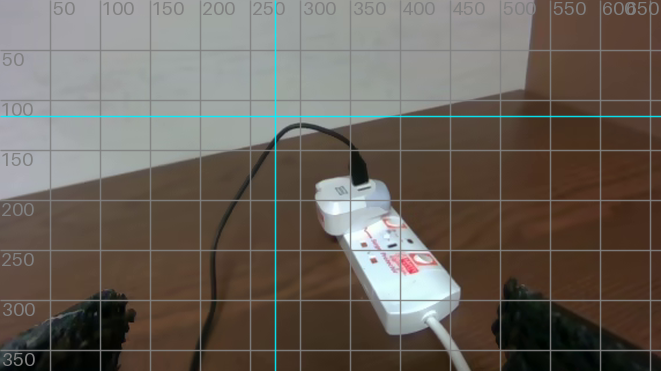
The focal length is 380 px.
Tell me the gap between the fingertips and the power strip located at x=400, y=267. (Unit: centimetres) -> 22.5
